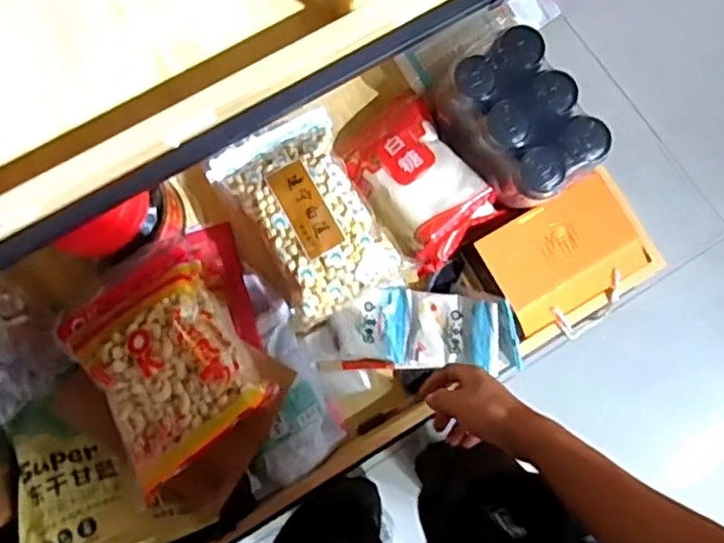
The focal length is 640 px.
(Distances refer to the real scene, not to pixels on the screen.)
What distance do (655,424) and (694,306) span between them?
1.006 ft

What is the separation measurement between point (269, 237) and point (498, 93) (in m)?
0.305

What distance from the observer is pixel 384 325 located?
0.834 metres

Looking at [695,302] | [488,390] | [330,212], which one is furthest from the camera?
[695,302]

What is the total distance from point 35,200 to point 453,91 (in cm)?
46.3

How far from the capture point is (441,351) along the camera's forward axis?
81.2 centimetres

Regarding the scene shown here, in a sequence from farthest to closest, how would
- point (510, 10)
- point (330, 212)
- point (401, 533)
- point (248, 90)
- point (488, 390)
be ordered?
point (401, 533) > point (510, 10) > point (330, 212) > point (488, 390) > point (248, 90)

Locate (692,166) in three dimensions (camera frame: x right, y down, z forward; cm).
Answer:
(72.9, -23.5, 140.0)

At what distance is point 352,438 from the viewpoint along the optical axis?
84.0 centimetres

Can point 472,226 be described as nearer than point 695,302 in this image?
Yes

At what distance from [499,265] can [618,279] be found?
0.496 ft

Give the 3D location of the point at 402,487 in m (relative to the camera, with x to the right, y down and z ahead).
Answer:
(0.081, 0.428, 1.358)

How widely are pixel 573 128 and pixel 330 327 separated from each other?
38.2 cm

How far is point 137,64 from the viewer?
47.8cm

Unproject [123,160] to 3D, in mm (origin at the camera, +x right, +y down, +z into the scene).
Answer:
(-173, -81, 453)

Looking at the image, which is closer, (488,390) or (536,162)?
(488,390)

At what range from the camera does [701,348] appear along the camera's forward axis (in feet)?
4.899

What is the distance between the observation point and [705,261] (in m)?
1.427

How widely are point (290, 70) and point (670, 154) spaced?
4.017ft

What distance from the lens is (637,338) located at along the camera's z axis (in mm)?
1566

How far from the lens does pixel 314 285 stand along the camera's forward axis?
696 mm

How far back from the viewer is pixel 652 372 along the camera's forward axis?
1.566 metres

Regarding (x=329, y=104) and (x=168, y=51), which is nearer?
(x=168, y=51)
